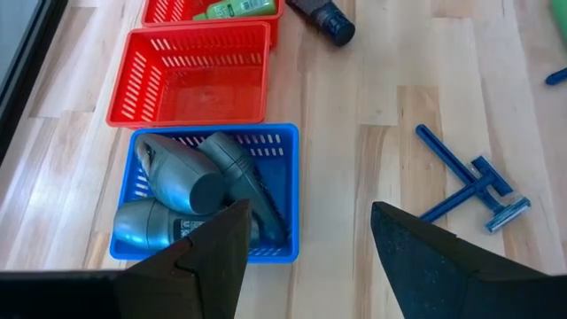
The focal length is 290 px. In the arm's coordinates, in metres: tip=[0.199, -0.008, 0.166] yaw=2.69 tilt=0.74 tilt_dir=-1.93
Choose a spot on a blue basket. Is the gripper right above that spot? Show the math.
Blue basket: at (265, 141)
Spot straight below the gripper: (312, 254)
Error right in the picture ≈ -0.042 m
Error up in the picture ≈ 0.101 m
Picture right, in the arm's axes = (cos(yaw), sin(yaw)) = (cos(2.69), sin(2.69)) = (-0.900, 0.436)
Picture up, in the arm's axes = (-sin(yaw), cos(yaw)) = (-0.436, -0.900)
Move = error right × picture right + error up × picture up = -0.042 × (-0.900, 0.436) + 0.101 × (-0.436, -0.900) = (-0.006, -0.109) m
Target = tip + move = (0.199, -0.008) + (-0.006, -0.109) = (0.193, -0.117) m
Distance to move = √((-0.006)² + (-0.109)²) = 0.109 m
Lined up (within 0.02 m)? 0.109 ≥ 0.02, so no
